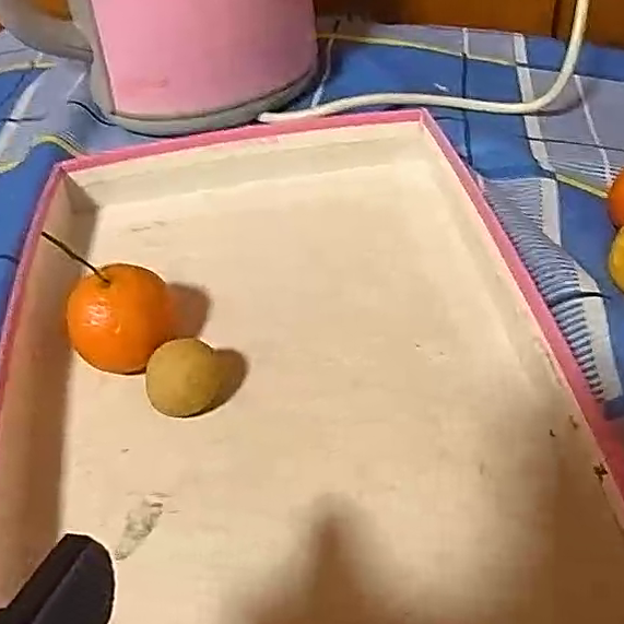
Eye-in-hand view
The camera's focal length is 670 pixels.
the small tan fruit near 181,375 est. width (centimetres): 3
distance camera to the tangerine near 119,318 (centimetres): 22
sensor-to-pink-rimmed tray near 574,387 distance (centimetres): 21
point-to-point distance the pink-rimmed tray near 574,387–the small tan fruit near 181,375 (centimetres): 13
